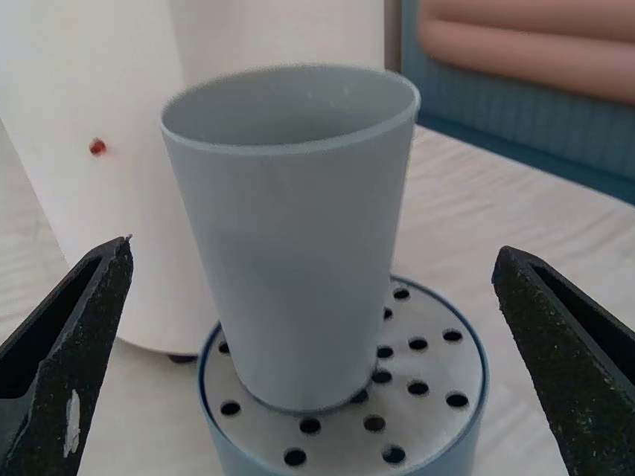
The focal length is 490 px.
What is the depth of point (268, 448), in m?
0.177
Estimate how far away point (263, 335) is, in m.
0.167
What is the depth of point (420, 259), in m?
0.337
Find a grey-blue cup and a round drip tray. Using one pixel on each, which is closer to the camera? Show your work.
Grey-blue cup: pixel (270, 181), depth ~ 12.3 cm
Round drip tray: pixel (362, 462), depth ~ 16.9 cm
Compare the depths: 12.3 < 16.9
Closer to the camera: grey-blue cup
